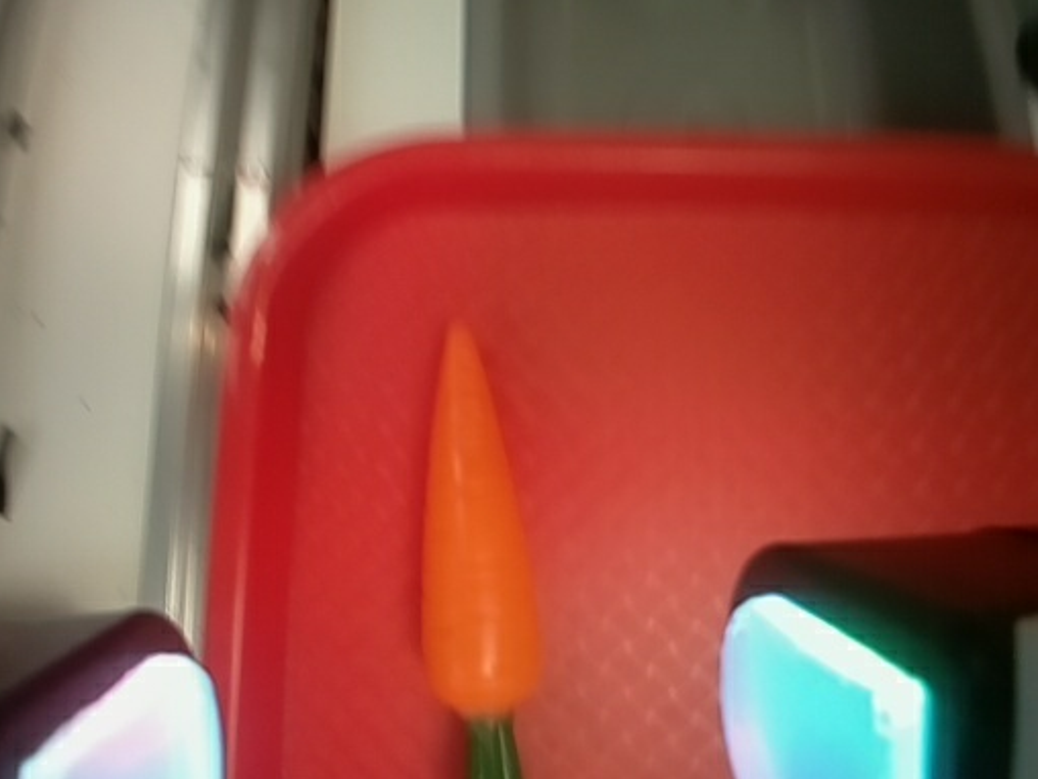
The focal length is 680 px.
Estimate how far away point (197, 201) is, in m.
0.196
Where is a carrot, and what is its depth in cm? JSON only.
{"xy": [479, 602], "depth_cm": 15.2}
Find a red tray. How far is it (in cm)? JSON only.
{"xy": [752, 346], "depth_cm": 18.1}
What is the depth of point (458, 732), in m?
0.170
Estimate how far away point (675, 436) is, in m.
0.179
